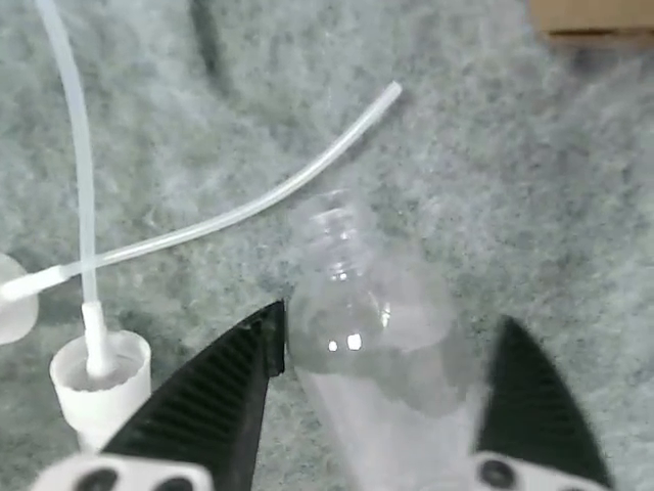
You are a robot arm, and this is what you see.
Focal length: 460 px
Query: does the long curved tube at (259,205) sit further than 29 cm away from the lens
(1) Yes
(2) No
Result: 2
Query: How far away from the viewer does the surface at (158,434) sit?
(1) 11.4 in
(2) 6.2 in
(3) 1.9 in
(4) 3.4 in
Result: 4
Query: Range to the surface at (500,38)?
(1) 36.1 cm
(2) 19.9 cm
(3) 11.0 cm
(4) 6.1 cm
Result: 3
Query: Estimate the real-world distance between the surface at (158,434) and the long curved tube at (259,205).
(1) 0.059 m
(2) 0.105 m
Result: 1
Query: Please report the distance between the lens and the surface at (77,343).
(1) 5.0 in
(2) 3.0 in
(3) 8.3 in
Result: 1
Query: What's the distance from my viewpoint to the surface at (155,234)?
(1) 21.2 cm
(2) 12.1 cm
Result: 2
